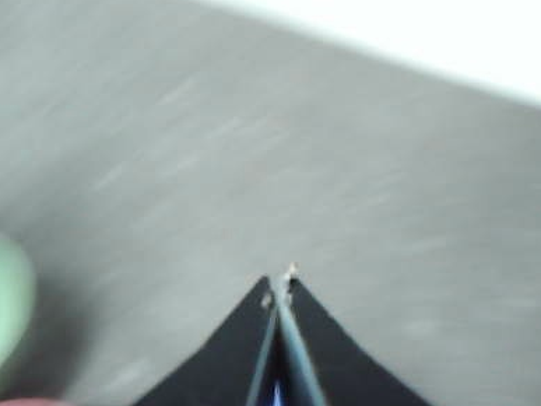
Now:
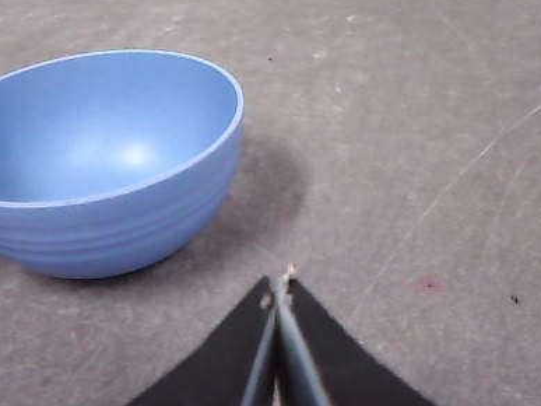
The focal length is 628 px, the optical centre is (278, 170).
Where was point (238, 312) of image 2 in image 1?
on the gripper
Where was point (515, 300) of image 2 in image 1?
out of view
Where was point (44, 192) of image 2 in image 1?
out of view
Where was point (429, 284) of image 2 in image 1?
out of view
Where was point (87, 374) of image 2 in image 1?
out of view
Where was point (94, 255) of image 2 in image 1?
out of view
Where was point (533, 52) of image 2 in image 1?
out of view
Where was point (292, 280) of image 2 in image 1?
on the gripper
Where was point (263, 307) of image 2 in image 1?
on the gripper
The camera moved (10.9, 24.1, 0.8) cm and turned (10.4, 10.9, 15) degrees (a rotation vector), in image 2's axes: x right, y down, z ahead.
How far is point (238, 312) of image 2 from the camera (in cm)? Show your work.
Match in image 1: it moves with the camera, so can't triangulate
Estimated depth ≈ 11.0 cm
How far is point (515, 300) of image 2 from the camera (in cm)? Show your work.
Match in image 1: out of view, so can't triangulate
Estimated depth ≈ 28.6 cm
